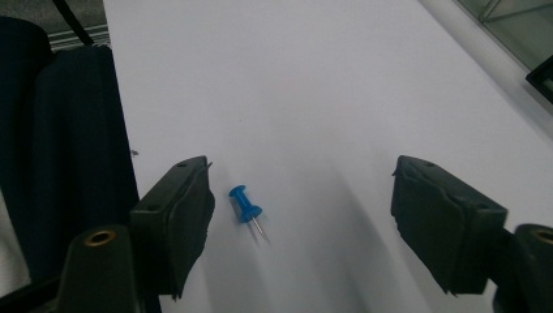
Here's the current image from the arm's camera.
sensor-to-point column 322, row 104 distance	14.0 centimeters.
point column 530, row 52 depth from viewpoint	15.2 centimeters.
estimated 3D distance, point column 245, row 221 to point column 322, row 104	6.8 centimeters.
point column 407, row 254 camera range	10.9 centimeters.
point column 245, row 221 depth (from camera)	10.8 centimeters.
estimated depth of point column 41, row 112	19.0 centimeters.
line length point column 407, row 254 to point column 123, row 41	17.3 centimeters.
